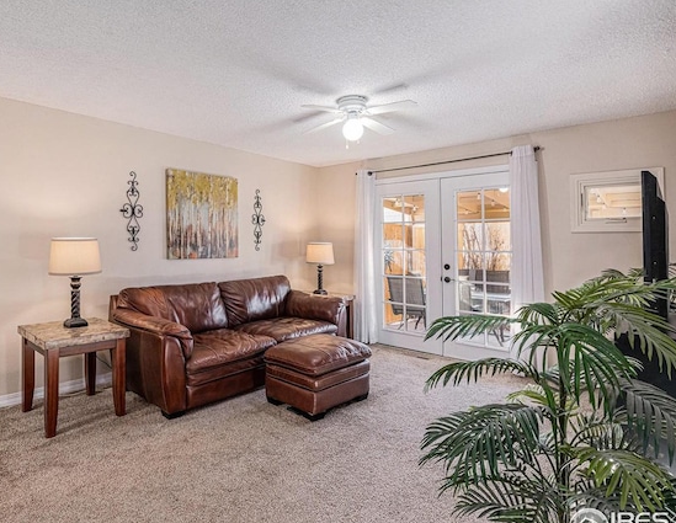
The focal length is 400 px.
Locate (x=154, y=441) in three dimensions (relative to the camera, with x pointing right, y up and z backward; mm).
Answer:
(-1233, -1208, -2746)

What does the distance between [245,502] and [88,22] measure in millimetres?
2644

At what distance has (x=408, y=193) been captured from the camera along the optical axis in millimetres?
5103

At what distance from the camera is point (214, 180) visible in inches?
182

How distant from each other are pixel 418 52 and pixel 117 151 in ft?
9.87

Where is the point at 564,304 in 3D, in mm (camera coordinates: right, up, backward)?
(629, -119, -1108)

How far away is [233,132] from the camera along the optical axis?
414cm

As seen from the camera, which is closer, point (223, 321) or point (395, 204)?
point (223, 321)

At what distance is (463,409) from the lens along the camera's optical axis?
3.27 m

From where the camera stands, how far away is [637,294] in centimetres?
112

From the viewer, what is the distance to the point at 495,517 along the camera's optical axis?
1.06m

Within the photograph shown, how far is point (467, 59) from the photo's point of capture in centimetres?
249

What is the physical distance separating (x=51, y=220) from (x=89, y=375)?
138 centimetres

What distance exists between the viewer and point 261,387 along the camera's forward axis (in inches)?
146

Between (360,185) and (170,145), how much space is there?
2.37 meters

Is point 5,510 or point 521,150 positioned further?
point 521,150

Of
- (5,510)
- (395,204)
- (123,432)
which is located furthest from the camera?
(395,204)

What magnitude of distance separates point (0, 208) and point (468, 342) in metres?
4.65

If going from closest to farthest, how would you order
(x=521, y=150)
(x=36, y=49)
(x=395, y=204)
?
(x=36, y=49) → (x=521, y=150) → (x=395, y=204)

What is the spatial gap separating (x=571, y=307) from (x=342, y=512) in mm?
1572

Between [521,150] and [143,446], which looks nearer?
[143,446]

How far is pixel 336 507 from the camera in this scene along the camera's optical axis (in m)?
2.04

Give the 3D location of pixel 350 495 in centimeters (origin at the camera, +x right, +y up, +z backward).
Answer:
(7, -123, -215)
